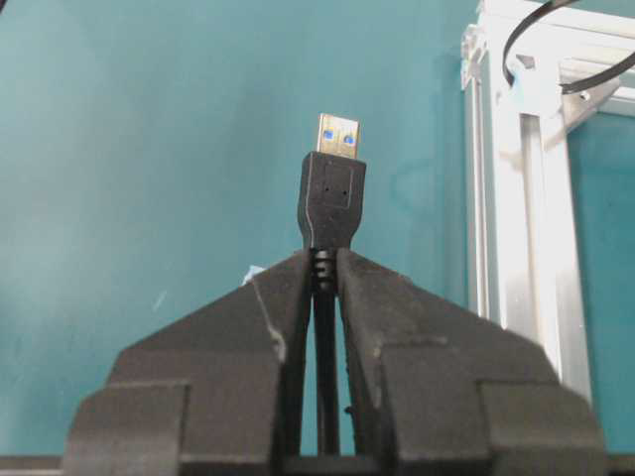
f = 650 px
Q: The spot at column 25, row 297 vs the spot at column 233, row 122: is the first one farther from the camera? Write 1 for yes and 0 for no.
A: 0
Q: The spot at column 596, row 225 or the spot at column 394, row 326, farther from camera?
A: The spot at column 596, row 225
Q: How far away does the spot at column 599, row 261 sit from the point where this was shot, in cm?
A: 25.0 cm
